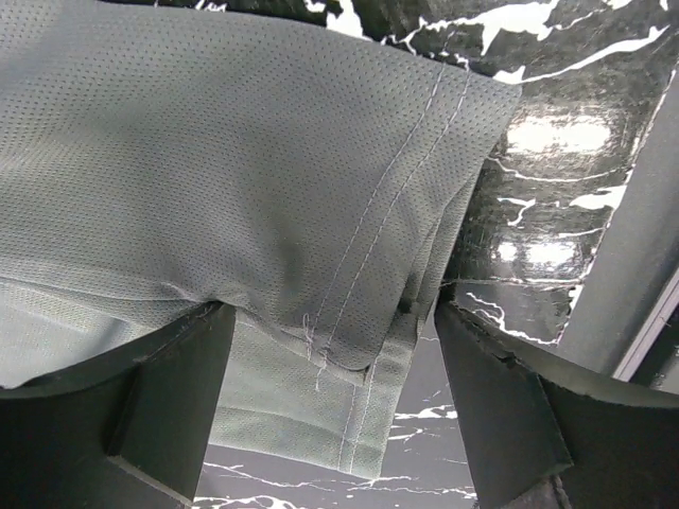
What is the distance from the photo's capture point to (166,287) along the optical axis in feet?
0.435

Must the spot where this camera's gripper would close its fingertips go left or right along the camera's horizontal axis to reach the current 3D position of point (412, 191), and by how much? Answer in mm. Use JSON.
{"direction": "right", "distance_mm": 21}

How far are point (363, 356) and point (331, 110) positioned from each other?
0.079 metres

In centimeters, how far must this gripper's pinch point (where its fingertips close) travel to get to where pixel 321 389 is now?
5.7

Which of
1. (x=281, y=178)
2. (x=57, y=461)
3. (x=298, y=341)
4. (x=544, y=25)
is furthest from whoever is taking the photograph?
(x=298, y=341)

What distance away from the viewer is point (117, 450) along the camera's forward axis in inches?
2.86

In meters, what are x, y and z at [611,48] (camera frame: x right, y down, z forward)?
(0.064, -0.050, 0.096)

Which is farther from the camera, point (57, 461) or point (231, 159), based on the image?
point (231, 159)

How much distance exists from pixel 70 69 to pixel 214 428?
7.11 inches

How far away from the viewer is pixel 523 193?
121 millimetres

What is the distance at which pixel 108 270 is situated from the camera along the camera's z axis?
129 millimetres

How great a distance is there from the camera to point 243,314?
0.146 m

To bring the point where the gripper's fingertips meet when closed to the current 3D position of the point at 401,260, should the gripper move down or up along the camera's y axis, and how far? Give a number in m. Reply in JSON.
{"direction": "up", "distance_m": 0.019}

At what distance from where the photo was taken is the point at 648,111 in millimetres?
104

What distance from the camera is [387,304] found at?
0.129 metres

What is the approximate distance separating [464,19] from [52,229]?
12.9 centimetres

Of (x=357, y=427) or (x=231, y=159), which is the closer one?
(x=231, y=159)

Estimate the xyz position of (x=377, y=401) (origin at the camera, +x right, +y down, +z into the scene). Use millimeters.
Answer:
(16, 64, 184)

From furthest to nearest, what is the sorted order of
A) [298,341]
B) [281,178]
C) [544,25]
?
[298,341] > [281,178] > [544,25]

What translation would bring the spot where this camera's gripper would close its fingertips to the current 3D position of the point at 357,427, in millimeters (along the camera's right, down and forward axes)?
(10, 63, 50)

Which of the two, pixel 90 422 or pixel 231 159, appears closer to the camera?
pixel 90 422

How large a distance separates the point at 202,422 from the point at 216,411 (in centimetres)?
10.1

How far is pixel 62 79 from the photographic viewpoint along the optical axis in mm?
102

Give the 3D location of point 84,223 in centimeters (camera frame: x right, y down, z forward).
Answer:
(-7.8, -1.1, 12.4)

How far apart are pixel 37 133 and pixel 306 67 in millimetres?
75

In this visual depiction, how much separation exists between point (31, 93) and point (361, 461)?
196 millimetres

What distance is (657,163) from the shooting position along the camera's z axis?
0.112 meters
